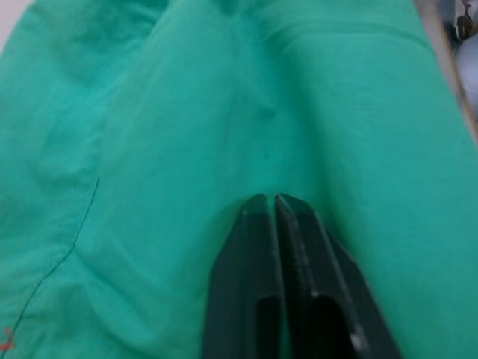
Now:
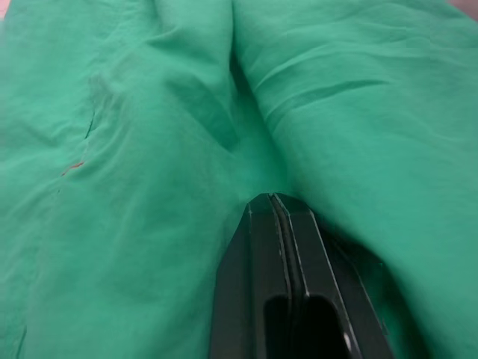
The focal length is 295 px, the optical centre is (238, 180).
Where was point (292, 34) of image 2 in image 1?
out of view
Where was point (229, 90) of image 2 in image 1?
out of view
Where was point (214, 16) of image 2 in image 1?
out of view
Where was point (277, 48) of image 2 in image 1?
out of view
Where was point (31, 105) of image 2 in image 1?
out of view
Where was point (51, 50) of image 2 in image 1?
out of view
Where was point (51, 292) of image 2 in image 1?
out of view
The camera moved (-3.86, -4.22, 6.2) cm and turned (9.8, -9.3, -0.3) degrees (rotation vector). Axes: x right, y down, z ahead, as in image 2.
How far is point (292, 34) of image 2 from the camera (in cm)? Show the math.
Match in image 1: out of view, so can't triangulate
Estimated depth ~ 10.1 cm
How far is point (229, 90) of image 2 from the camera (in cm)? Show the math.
Match in image 1: out of view, so can't triangulate
Estimated depth ~ 10.1 cm
